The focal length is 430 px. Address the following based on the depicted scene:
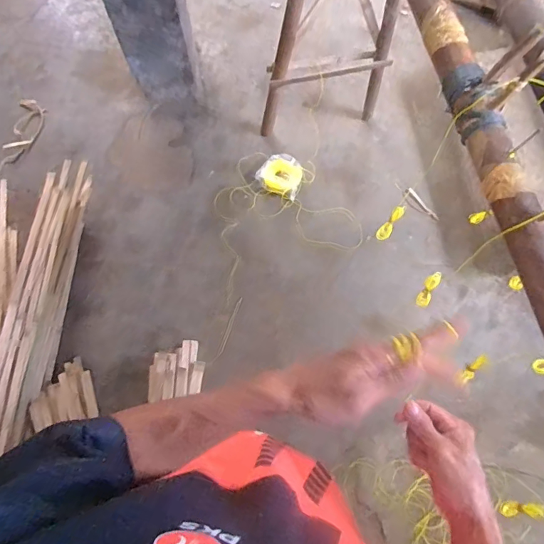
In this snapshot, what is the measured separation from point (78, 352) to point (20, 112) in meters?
0.914

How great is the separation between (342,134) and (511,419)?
42.01 inches

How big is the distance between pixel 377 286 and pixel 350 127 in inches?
23.36

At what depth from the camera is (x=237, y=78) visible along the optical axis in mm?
1616

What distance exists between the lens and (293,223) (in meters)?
1.437

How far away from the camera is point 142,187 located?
1.483m

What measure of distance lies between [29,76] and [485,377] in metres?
1.883

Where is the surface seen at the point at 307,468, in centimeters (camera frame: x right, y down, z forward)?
(4.1, 22.3, 49.1)

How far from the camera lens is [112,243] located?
1.404 meters

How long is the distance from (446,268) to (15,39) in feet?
5.939

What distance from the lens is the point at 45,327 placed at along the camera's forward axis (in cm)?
123.1

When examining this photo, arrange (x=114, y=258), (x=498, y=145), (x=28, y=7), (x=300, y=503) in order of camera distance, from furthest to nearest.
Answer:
(x=28, y=7), (x=114, y=258), (x=498, y=145), (x=300, y=503)

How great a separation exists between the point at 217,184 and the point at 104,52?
715 mm

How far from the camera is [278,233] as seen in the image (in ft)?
4.664

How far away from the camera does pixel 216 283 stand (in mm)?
1374

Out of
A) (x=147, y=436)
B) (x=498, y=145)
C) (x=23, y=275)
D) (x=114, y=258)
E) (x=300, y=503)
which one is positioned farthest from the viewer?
(x=114, y=258)

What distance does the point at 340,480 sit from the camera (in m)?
1.209

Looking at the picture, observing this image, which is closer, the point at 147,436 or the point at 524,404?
the point at 147,436

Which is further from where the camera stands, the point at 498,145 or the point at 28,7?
the point at 28,7

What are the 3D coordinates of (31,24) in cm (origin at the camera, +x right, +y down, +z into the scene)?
(-94.1, -96.9, 169.3)

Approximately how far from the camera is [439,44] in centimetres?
59.5

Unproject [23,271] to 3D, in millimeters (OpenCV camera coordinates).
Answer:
(-696, -1, 1212)
